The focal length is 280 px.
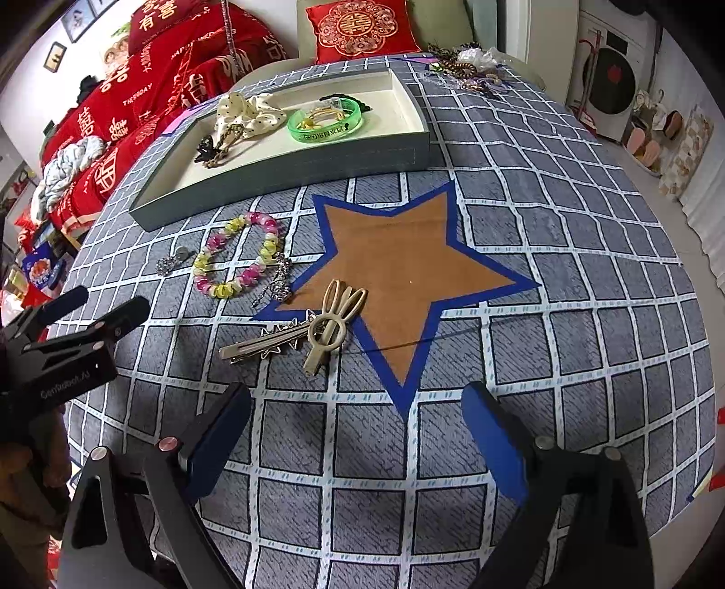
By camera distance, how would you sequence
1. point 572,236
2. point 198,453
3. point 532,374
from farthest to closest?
1. point 572,236
2. point 532,374
3. point 198,453

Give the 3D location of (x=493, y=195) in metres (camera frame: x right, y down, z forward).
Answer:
(0.101, -0.084, 0.174)

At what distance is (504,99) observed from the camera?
0.852ft

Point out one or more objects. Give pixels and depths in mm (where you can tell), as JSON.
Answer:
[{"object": "cream rabbit-ear hair clip", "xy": [333, 320], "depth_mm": 146}, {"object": "sparkly silver chain", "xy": [279, 283]}, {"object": "pink-and-yellow bead bracelet", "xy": [238, 254]}, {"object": "long metal clip", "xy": [263, 345], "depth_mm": 145}]

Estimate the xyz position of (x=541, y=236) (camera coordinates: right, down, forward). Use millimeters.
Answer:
(126, -49, 153)

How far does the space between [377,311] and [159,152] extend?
0.515 meters

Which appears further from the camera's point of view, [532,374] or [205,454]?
[532,374]

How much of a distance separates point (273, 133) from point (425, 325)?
0.893 ft

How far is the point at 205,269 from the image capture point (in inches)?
7.15

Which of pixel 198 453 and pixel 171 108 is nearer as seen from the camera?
pixel 198 453

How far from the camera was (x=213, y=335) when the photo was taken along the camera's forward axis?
0.523 ft

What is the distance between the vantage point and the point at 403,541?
0.318 feet

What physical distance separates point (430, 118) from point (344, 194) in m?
0.149

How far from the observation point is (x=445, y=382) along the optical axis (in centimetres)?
12.8

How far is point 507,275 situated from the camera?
146mm

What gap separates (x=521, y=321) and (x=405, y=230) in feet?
0.295

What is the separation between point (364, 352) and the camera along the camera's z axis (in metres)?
0.141

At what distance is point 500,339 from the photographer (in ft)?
0.430
